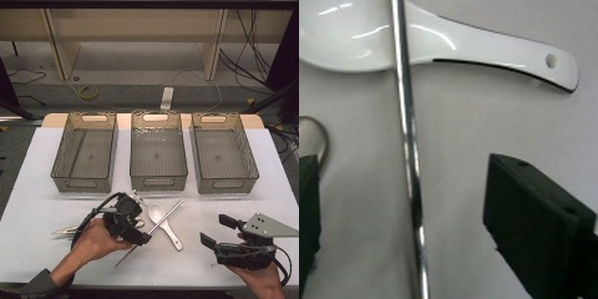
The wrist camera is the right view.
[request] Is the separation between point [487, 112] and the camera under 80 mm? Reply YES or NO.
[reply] NO
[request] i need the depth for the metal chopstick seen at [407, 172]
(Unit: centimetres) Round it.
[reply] About 13 cm from the camera.
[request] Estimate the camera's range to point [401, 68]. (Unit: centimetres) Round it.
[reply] Close to 14 cm.
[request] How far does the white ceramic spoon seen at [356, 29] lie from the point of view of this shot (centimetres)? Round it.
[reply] Roughly 13 cm.
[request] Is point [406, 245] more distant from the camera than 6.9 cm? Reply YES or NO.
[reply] YES
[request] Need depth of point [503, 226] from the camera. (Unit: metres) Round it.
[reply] 0.10 m, roughly.
